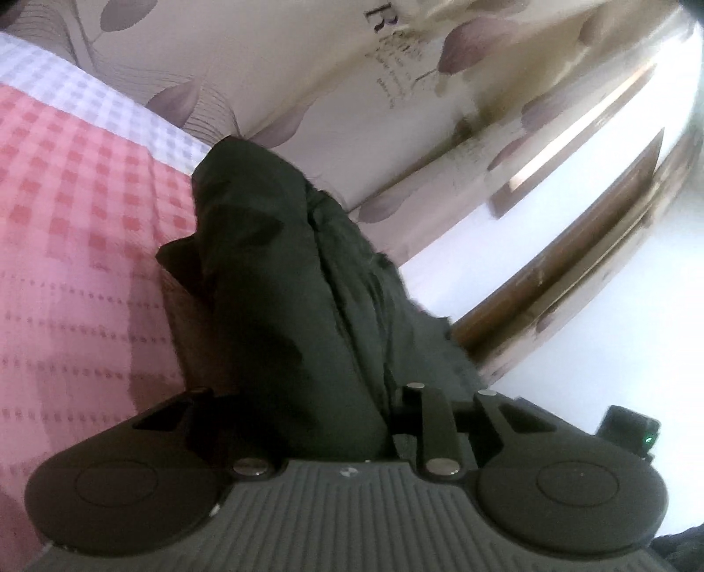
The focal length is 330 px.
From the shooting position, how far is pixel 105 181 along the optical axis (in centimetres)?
16.3

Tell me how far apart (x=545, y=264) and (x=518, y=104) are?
1.140 m

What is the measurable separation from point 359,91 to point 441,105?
16.7cm

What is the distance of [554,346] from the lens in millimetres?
1911

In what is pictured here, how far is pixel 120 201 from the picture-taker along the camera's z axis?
16.7 cm

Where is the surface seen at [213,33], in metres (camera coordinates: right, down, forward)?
(-0.164, -0.317, 0.274)

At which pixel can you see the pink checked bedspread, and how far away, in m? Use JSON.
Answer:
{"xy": [79, 247], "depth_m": 0.121}

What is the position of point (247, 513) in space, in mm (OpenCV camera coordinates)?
(-18, 38, 46)

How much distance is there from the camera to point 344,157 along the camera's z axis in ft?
1.624

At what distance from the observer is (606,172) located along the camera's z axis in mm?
1027

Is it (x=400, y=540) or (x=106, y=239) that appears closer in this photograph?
(x=400, y=540)

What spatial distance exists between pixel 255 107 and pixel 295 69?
0.074 m

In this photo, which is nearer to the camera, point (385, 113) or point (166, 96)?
point (166, 96)

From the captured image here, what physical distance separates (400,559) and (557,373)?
234.6cm

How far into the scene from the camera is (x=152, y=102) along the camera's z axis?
12.04 inches

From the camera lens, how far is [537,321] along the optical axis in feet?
5.551

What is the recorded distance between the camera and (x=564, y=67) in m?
0.424

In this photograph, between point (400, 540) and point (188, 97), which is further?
point (188, 97)
